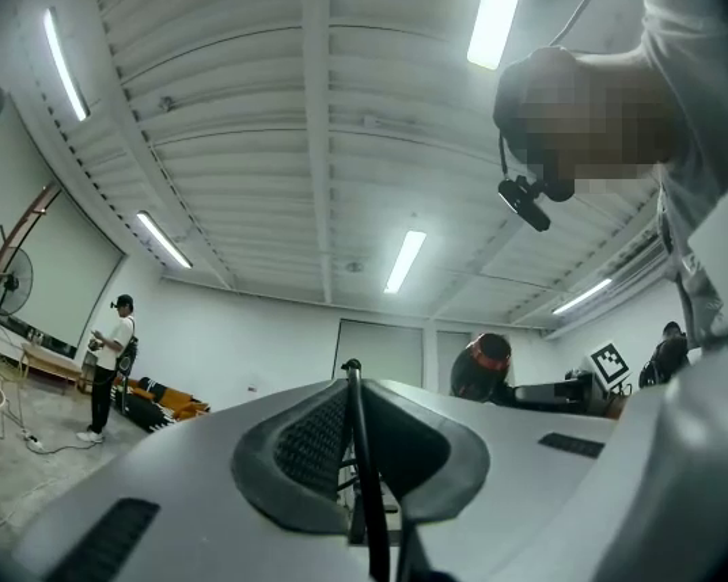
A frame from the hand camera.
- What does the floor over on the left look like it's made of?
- It looks like bare concrete.
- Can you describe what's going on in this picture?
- This is a wide, curved view of a bright indoor workspace with white walls and long ceiling lights. A person leans in close on the right with their face blurred out, while someone in a white top and dark trousers stands on the left near a fan. In front of the camera is a pale surface with a dark two-sided gripper.
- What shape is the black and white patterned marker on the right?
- Square
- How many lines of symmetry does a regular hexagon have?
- A regular hexagon has six lines of symmetry.
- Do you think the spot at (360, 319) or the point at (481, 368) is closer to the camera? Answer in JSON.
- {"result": "point at (481, 368)"}
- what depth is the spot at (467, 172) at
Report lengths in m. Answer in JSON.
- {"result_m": 1.48}
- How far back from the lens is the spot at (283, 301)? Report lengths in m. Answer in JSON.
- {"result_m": 3.64}
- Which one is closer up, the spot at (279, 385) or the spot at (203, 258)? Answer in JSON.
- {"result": "spot at (203, 258)"}
